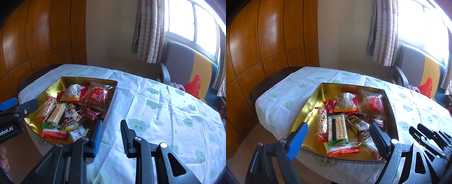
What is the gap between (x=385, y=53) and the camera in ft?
2.796

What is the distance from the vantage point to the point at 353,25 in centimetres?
101.4

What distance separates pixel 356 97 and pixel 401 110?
0.217 m

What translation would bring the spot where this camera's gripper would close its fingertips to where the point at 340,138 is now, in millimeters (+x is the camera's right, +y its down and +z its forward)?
(6, 60, 64)

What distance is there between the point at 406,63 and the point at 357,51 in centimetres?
80.4

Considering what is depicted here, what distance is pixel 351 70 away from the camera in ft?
5.002

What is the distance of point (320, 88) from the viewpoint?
1.208 feet

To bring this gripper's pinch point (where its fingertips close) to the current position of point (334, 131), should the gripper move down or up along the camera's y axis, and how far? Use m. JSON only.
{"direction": "down", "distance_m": 0.050}

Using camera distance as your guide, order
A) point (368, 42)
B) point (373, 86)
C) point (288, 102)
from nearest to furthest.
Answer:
point (288, 102) < point (373, 86) < point (368, 42)

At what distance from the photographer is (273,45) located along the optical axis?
2.305 feet

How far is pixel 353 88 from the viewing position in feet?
1.162

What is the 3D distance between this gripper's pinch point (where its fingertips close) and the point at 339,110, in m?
0.147

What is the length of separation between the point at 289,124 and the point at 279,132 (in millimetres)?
52

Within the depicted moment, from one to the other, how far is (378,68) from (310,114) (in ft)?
4.451

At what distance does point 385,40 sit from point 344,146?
1.170 metres

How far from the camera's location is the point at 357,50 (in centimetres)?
125.6

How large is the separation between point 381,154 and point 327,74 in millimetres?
546

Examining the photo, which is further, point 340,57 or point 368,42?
point 340,57

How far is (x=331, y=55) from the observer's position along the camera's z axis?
4.994ft

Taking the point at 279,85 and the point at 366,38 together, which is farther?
the point at 366,38

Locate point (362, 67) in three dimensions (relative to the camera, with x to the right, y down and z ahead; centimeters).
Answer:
(41.4, -54.5, 138.7)

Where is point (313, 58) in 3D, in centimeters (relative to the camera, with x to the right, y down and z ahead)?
(-48.9, -77.3, 151.7)

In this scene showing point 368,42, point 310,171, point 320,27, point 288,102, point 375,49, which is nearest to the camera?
point 310,171

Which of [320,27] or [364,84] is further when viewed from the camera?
[320,27]

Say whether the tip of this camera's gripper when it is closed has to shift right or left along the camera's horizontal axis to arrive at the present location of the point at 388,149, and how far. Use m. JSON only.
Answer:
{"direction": "right", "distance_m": 0.044}

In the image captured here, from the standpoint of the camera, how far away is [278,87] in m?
0.457

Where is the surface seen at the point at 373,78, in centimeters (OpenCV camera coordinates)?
(22.6, -13.2, 51.7)
